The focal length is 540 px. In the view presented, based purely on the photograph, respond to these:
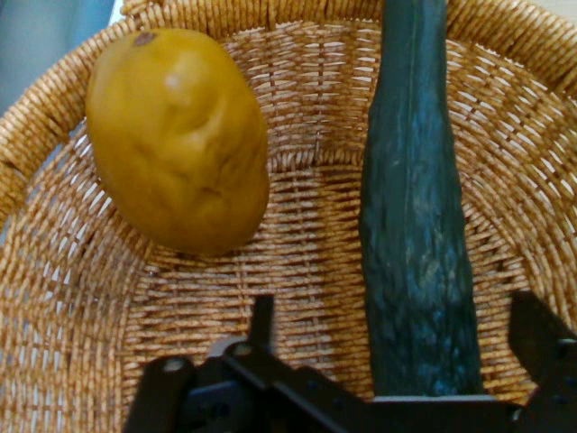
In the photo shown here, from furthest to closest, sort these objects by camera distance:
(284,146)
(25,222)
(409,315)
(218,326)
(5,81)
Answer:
(5,81) > (284,146) > (218,326) > (25,222) > (409,315)

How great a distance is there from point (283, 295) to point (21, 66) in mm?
433

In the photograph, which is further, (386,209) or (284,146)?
(284,146)

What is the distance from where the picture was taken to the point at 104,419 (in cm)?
21.6

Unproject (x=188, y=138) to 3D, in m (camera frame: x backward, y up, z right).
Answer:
(-0.174, 0.025, -0.032)

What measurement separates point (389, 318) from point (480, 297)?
7.0 cm

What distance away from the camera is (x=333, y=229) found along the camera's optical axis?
0.242 meters

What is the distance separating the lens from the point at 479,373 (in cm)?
17.2

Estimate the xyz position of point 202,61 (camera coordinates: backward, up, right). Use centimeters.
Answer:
(-17.4, 4.9, -2.7)

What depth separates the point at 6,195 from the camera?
197 millimetres

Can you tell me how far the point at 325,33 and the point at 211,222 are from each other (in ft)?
0.301

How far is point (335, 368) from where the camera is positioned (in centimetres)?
22.1

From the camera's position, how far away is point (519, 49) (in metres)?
0.203

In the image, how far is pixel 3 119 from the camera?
0.195 metres

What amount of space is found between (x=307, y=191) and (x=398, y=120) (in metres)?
0.080

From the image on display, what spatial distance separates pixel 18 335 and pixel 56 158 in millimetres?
68

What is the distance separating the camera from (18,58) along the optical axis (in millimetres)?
526

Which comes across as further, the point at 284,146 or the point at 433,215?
the point at 284,146

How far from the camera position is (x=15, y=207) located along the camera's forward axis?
0.661 feet

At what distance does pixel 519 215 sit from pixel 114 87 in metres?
0.168

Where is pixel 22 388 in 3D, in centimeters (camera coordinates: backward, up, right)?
(-20.1, -6.3, -9.8)

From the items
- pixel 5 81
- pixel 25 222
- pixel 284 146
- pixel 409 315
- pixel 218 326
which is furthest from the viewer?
pixel 5 81

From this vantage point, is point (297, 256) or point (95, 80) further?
point (297, 256)
